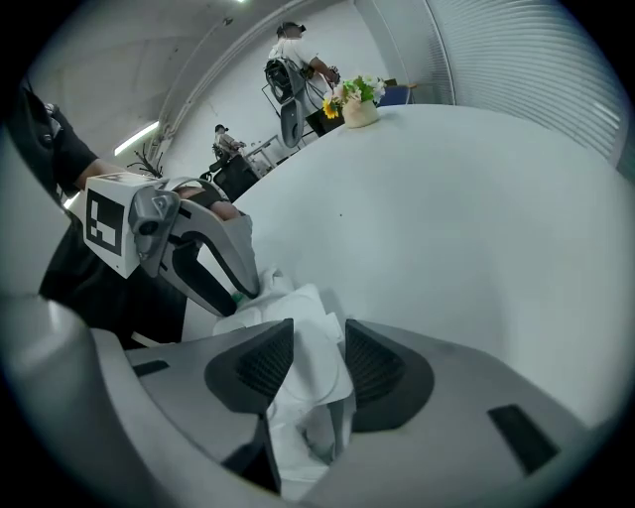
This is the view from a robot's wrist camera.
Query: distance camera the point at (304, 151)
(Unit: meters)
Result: Looks like 0.530 meters.
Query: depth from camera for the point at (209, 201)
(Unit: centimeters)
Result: About 12.5 centimeters.
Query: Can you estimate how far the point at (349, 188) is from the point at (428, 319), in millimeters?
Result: It's about 215 millimeters.
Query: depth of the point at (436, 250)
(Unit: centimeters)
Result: Its depth is about 12.2 centimeters.
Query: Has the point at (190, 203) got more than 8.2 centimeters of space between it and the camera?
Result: Yes
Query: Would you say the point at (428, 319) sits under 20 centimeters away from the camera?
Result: Yes
